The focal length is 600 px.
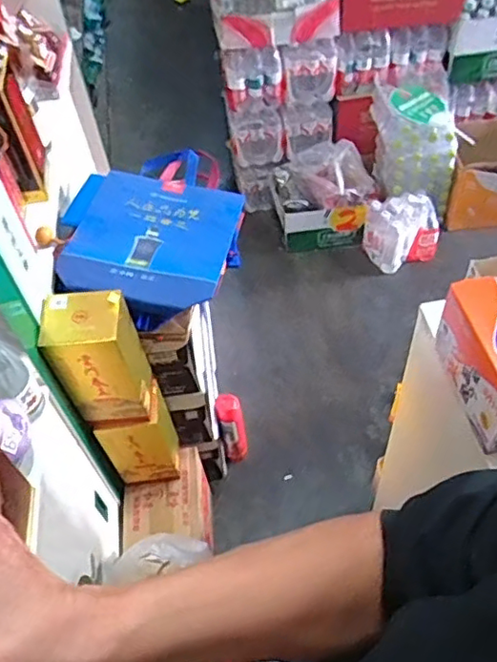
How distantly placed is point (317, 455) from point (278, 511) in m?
0.197

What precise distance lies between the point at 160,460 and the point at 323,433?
2.021 ft

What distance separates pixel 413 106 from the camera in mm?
2019

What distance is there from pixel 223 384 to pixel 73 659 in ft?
5.044

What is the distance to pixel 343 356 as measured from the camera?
2.025 metres

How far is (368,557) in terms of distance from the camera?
418mm

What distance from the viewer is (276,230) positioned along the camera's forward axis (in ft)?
7.566

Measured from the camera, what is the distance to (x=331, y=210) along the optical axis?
7.001 ft

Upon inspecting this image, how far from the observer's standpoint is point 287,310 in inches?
83.86

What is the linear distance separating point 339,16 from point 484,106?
2.167 ft

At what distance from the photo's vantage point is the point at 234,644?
37.4cm

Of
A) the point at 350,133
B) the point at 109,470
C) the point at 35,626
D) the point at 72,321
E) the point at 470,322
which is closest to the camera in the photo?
the point at 35,626

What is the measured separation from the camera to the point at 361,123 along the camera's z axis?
217.8cm

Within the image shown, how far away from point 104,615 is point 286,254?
200.6 centimetres

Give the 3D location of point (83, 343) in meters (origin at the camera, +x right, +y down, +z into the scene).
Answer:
(-0.276, 0.022, 1.022)

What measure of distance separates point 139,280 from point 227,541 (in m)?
0.865

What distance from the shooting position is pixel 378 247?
2.208m

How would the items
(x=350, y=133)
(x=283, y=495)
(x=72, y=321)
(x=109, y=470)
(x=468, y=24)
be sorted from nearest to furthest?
(x=72, y=321) < (x=109, y=470) < (x=283, y=495) < (x=468, y=24) < (x=350, y=133)

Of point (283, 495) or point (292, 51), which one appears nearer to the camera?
point (283, 495)

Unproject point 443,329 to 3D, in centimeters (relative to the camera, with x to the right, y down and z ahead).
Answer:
(26.3, -0.2, 80.2)

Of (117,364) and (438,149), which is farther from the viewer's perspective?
(438,149)

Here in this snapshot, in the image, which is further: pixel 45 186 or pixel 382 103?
pixel 382 103

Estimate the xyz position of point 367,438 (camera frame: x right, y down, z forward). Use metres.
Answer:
(0.361, 0.326, 1.795)
